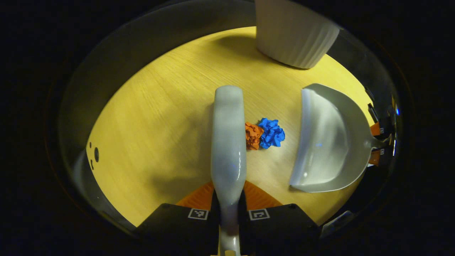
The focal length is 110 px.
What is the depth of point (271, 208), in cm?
6.7
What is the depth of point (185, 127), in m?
0.166
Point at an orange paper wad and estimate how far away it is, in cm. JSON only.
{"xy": [253, 134], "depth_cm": 13.7}
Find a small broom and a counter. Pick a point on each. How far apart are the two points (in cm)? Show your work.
Small broom: pixel (228, 142), depth ≈ 11.1 cm
Counter: pixel (160, 117), depth ≈ 17.2 cm
Difference in the image plane ≈ 12.5 cm
Depth difference = 17.2 − 11.1 = 6.1 cm
Distance = √(difference in the image plane² + depth difference²) = √(12.5² + 6.1²) = 13.9 cm
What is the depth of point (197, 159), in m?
0.157
